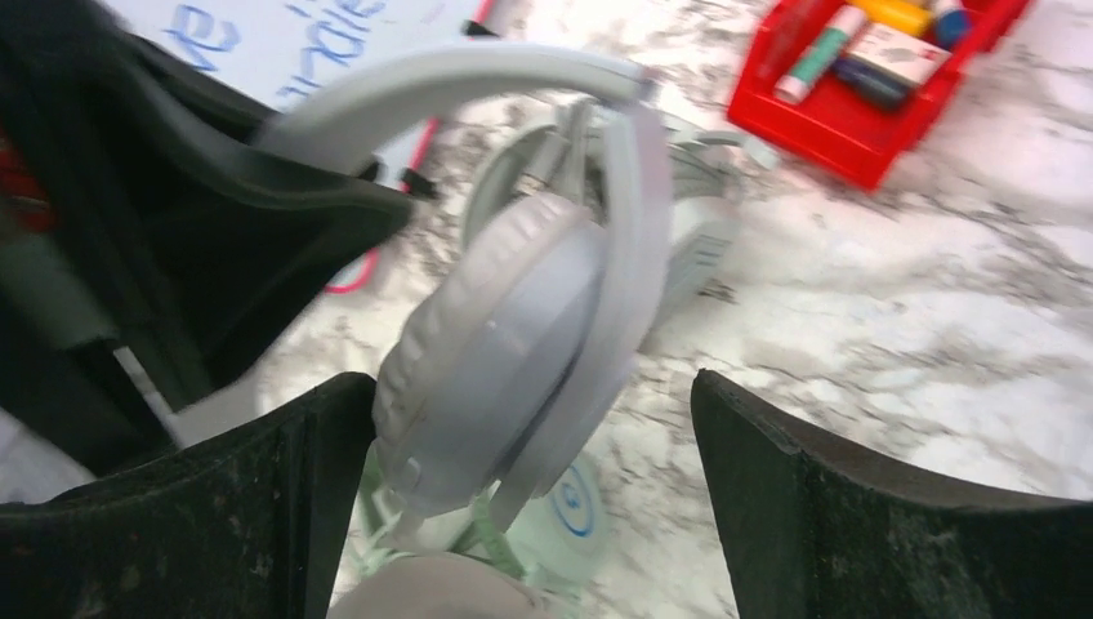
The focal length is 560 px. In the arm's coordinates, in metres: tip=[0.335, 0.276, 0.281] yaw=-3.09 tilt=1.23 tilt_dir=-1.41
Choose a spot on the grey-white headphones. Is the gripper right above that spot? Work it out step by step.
Grey-white headphones: at (507, 366)
Going straight down, the gripper lands at: (529, 383)
Error right in the image ≈ 0.009 m (measured in the arm's xy plane; from this camera angle, the point appears left of the landing spot)
Error up in the image ≈ -0.005 m (measured in the arm's xy plane; from this camera angle, the point appears above the landing spot)
Image right, in the arm's axes = (cos(yaw), sin(yaw)) = (cos(-3.09), sin(-3.09)) = (-0.999, -0.052)
Image up, in the arm's axes = (-sin(yaw), cos(yaw)) = (0.052, -0.999)
Move = error right · image right + error up · image up = 0.009 · (-0.999, -0.052) + (-0.005) · (0.052, -0.999) = (-0.009, 0.005) m
Goal = tip + move = (0.335, 0.276) + (-0.009, 0.005) = (0.326, 0.281) m
Length of the move = √((-0.009)² + 0.005²) = 0.010 m
Lined up (within 0.02 m)? 0.010 < 0.02, so yes
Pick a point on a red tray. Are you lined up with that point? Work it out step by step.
Red tray: at (833, 129)
Going straight down, the gripper lands at: (529, 383)
Error right in the image ≈ 0.135 m
Error up in the image ≈ 0.202 m
Image right, in the arm's axes = (cos(yaw), sin(yaw)) = (cos(-3.09), sin(-3.09)) = (-0.999, -0.052)
Image up, in the arm's axes = (-sin(yaw), cos(yaw)) = (0.052, -0.999)
Move = error right · image right + error up · image up = 0.135 · (-0.999, -0.052) + 0.202 · (0.052, -0.999) = (-0.124, -0.209) m
Goal = tip + move = (0.335, 0.276) + (-0.124, -0.209) = (0.211, 0.067) m
Length of the move = √((-0.124)² + (-0.209)²) = 0.243 m
Lined up (within 0.02 m)? 0.243 ≥ 0.02, so no
